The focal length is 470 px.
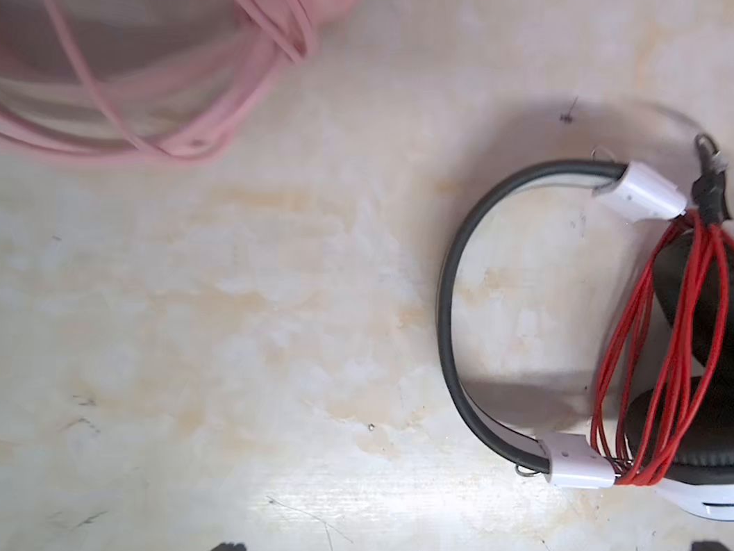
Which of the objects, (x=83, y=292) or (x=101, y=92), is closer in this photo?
(x=101, y=92)

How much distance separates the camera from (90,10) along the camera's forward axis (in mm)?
251

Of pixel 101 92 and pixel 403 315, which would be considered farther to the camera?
pixel 403 315

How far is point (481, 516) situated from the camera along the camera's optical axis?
28.1cm

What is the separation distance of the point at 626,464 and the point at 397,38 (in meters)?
0.252

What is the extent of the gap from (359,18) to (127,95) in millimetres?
118

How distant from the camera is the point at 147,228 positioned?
0.849ft

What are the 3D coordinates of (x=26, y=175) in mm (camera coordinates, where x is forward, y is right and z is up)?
(255, -151, 41)

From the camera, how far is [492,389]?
275mm

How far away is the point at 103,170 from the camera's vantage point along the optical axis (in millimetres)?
256

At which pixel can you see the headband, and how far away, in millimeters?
(450, 315), 260 millimeters

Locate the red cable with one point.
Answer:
(663,344)

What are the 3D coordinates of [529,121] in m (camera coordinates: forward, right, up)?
(0.266, 0.096, 0.085)

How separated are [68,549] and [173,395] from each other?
0.292 feet

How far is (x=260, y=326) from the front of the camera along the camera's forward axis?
265 mm

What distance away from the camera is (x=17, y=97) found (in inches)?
9.95

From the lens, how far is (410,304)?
26.9 cm

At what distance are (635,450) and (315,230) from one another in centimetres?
21.4
